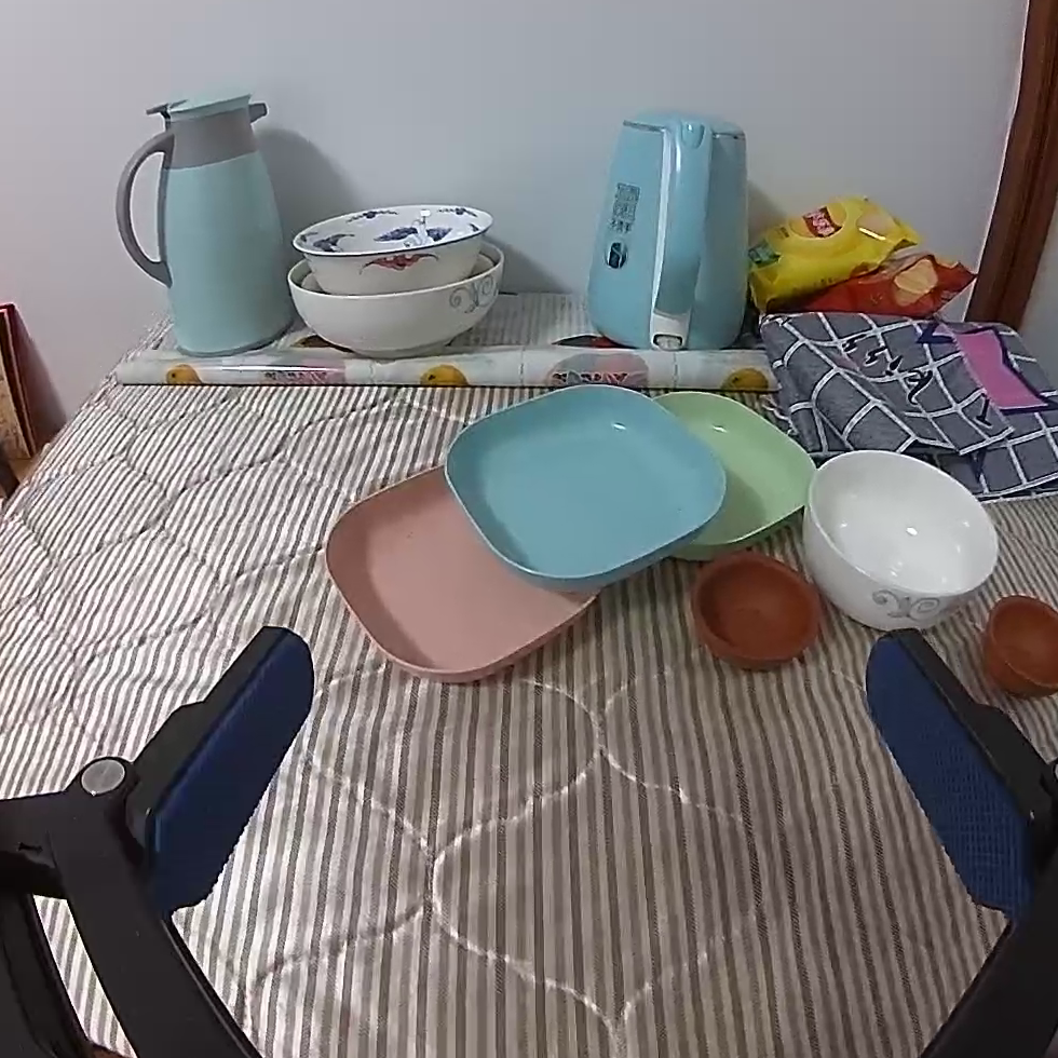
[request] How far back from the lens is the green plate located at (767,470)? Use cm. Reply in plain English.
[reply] Along the camera's viewing axis, the green plate located at (767,470) is 45.3 cm out.
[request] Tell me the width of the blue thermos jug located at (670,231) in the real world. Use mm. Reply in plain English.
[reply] The blue thermos jug located at (670,231) is roughly 128 mm across.
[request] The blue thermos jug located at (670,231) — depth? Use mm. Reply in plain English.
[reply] The depth of the blue thermos jug located at (670,231) is 461 mm.
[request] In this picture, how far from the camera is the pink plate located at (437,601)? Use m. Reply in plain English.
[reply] The pink plate located at (437,601) is at a depth of 0.359 m.
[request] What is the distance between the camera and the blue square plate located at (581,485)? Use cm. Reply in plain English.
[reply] The blue square plate located at (581,485) appears at a camera distance of 39.0 cm.
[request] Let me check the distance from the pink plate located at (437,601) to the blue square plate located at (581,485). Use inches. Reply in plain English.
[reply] The straight-line distance between the pink plate located at (437,601) and the blue square plate located at (581,485) is 4.2 in.
